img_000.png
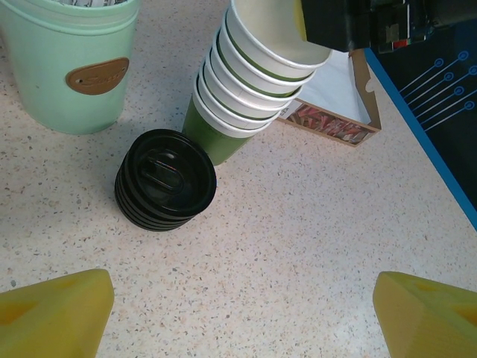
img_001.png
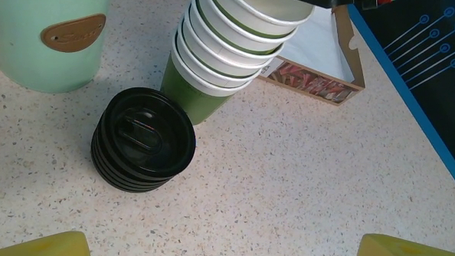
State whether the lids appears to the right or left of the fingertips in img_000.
left

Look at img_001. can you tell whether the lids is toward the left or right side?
left

